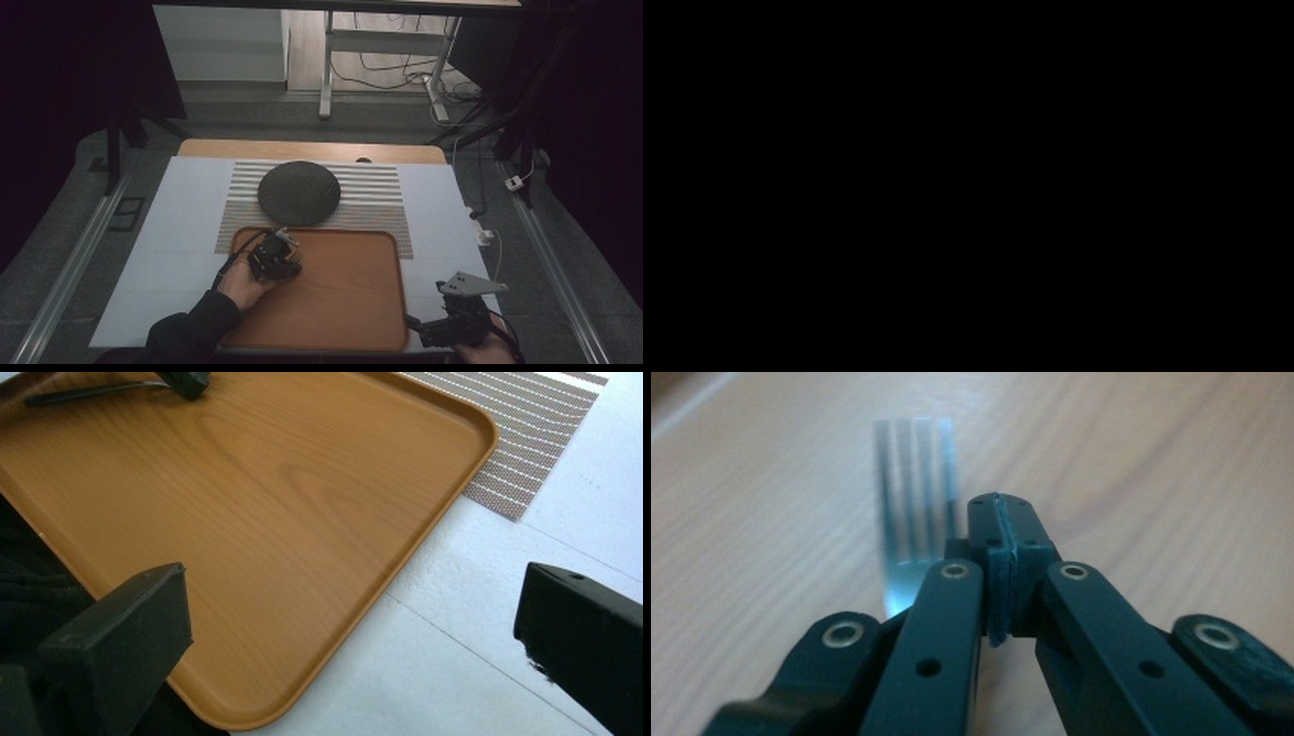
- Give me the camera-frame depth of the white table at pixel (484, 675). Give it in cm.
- 16.5 cm
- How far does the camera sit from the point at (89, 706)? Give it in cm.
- 5.5 cm
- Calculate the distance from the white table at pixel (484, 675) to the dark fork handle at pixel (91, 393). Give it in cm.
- 37.6 cm
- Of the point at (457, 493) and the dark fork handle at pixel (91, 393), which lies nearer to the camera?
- the point at (457, 493)
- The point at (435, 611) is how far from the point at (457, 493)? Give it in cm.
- 7.6 cm
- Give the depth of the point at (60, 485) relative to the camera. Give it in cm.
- 24.3 cm
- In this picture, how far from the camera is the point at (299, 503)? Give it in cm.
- 22.0 cm
